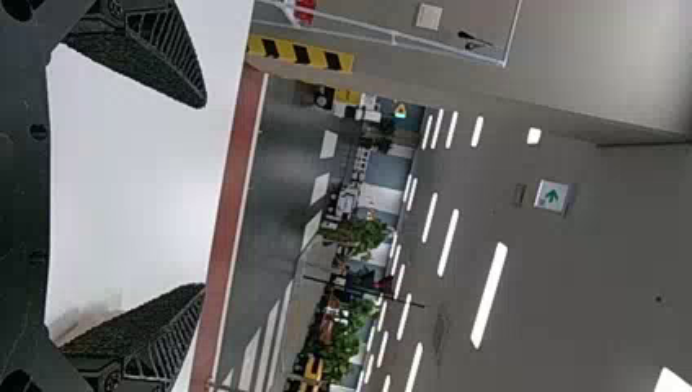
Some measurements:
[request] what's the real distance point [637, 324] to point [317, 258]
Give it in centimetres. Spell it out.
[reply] six hundred eighty-six centimetres
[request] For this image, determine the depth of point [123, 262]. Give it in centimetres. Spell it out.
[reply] forty centimetres
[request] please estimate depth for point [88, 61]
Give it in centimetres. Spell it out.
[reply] thirty centimetres
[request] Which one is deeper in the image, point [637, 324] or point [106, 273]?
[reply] point [637, 324]
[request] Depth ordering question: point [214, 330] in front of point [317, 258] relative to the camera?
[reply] yes
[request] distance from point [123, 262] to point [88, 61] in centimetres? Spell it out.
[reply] twenty-two centimetres
